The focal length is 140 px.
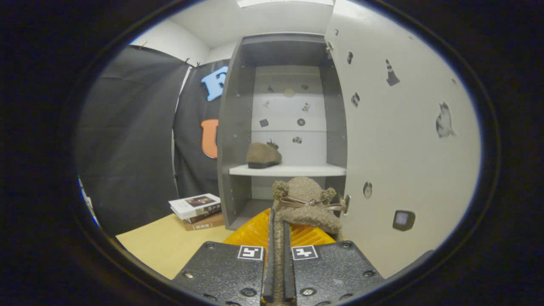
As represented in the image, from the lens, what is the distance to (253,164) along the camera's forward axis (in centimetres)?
41.9

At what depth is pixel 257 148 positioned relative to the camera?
1.352 feet

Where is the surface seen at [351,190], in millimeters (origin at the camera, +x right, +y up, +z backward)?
(192, -94, -310)

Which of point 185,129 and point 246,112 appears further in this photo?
point 185,129

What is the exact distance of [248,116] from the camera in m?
0.59

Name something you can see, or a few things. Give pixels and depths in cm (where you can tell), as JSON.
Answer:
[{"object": "door", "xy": [403, 140]}, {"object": "pale wooden tabletop", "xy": [165, 246]}, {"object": "white shelf", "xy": [306, 171], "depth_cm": 40.1}, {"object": "open cabinet", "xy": [238, 127], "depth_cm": 48.6}, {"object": "ribbed yellow mat", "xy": [255, 231]}]

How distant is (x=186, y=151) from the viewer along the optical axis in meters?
0.92

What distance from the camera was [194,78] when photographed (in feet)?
2.95

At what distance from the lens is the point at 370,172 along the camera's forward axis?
8.95 inches

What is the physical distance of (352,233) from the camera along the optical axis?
0.837 ft

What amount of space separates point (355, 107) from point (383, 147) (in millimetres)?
145

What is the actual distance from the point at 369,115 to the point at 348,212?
10.63 inches

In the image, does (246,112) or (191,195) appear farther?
(191,195)

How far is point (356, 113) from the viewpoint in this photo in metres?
0.27

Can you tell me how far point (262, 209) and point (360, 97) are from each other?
1.853ft

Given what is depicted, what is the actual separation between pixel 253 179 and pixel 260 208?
0.17 m

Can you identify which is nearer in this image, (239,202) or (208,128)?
(239,202)

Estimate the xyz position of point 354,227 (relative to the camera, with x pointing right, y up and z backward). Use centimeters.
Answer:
(18.7, -18.6, -25.3)
